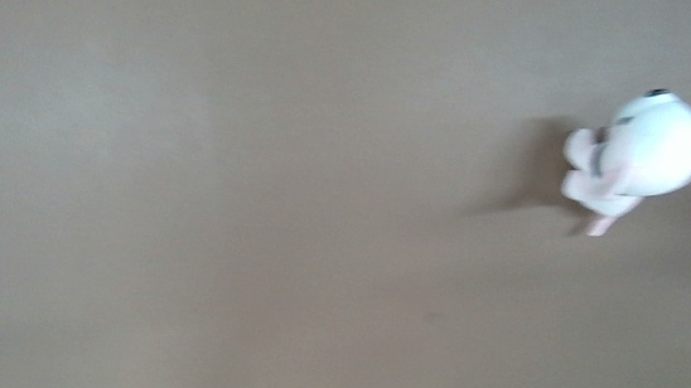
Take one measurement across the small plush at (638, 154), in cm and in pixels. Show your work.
Real span ~ 10.4 cm
Edge pixels: (615, 114), (662, 193)
Span in pixels = sqrt((662 - 615)**2 + (193 - 114)**2) = 92 px
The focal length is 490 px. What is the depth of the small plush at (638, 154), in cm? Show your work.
Distance = focal length * real span / span in pixels = 490 * 10.4 / 92 = 55.4 cm
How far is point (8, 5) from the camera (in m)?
0.582
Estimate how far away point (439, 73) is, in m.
0.633
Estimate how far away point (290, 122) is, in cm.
63.5
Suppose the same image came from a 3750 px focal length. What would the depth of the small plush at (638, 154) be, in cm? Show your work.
Distance = focal length * real span / span in pixels = 3750 * 10.4 / 92 = 423.9 cm
